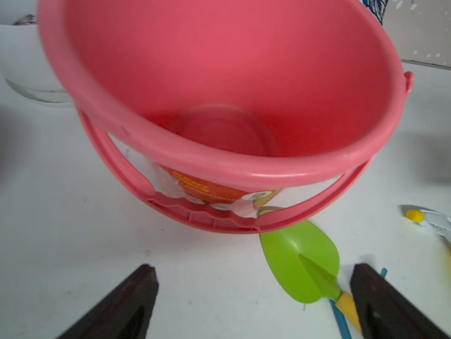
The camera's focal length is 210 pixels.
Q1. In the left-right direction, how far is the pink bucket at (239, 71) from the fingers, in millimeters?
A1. Left 20 mm.

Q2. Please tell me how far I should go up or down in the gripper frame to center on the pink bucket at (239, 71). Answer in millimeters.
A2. Up 52 mm.

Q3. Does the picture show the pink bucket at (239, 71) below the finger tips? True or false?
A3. False.

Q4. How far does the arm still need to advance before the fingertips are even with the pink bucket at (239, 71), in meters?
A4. 0.22 m.

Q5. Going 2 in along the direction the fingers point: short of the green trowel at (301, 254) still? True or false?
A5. True.

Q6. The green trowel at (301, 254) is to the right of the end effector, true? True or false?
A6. True.

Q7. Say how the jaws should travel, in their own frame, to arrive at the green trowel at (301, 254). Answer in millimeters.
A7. Right 54 mm, down 121 mm and forward 107 mm.

